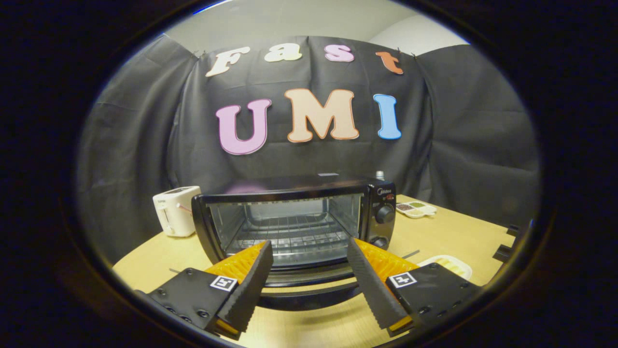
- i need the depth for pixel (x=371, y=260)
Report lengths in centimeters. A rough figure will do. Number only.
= 10
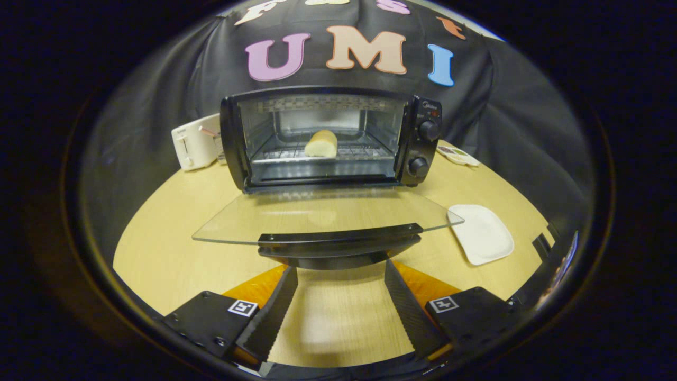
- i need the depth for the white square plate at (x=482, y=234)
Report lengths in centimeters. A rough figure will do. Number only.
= 23
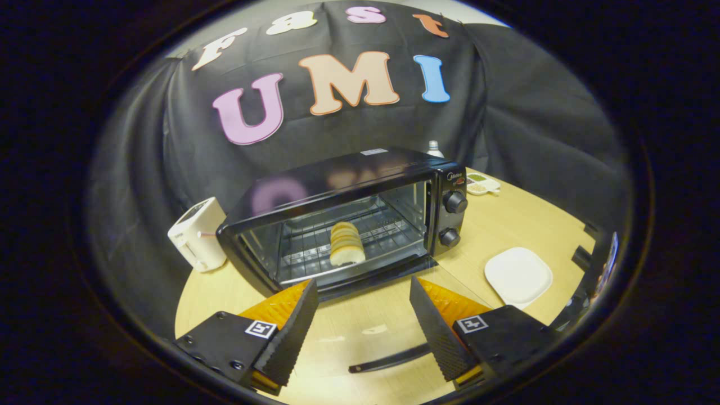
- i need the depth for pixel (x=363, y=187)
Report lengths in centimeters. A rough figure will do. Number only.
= 20
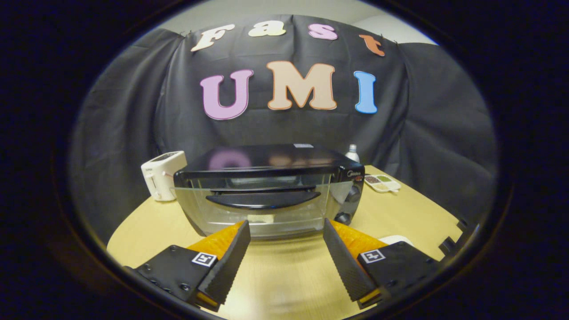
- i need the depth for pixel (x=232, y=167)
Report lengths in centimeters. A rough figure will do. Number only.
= 21
